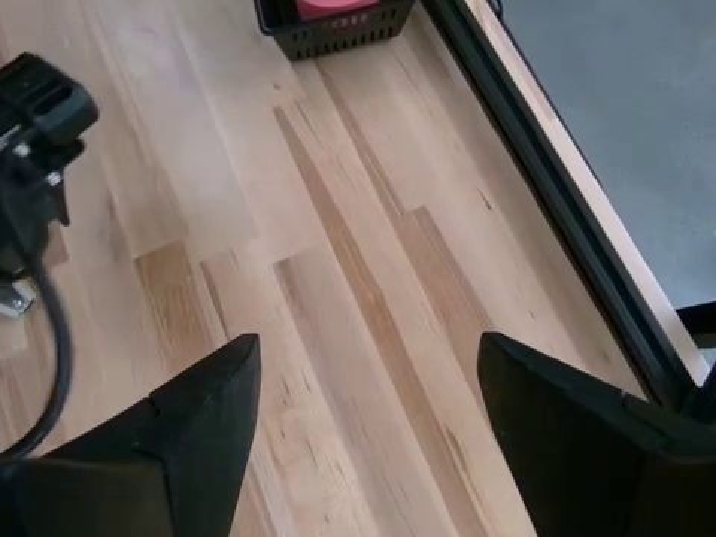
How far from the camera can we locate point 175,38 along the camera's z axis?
1.240 feet

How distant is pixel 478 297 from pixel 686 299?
1073 millimetres

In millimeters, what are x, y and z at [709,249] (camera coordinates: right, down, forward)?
(828, -44, 1181)

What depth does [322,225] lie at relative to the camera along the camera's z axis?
338 millimetres

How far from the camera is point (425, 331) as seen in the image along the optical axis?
320mm

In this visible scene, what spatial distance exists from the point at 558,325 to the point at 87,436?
1.006ft

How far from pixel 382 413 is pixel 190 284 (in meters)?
0.157

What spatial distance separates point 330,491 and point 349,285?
0.430ft

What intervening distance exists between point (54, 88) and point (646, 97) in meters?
1.421

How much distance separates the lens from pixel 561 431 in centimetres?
7.7

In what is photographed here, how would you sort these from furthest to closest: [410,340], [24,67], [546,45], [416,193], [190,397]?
[546,45] → [416,193] → [410,340] → [24,67] → [190,397]

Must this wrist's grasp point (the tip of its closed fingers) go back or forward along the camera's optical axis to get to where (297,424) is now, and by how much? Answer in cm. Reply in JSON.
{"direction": "forward", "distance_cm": 19.8}

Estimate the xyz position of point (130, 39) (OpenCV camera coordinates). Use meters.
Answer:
(-0.185, -0.186, 0.379)

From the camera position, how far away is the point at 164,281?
0.331 metres

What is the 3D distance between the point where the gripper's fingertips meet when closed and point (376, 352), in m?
0.211

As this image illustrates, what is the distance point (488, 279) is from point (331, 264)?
0.346ft

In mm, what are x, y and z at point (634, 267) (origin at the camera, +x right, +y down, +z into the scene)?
(176, 0, 317)

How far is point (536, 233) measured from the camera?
1.094 ft

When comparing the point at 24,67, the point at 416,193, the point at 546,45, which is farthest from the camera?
the point at 546,45

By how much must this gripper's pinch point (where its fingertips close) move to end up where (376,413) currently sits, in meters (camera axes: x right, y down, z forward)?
(0.007, 0.074, 0.199)

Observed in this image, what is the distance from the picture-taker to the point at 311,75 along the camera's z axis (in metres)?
0.367

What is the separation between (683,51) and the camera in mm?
1315

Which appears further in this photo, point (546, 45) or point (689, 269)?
point (546, 45)

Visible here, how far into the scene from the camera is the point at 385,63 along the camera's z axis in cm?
36.7

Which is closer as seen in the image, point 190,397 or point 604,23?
point 190,397

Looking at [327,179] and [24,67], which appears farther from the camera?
[327,179]

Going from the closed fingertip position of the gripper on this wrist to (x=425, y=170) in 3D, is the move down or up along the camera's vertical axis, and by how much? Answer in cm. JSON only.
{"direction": "up", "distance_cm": 8.8}
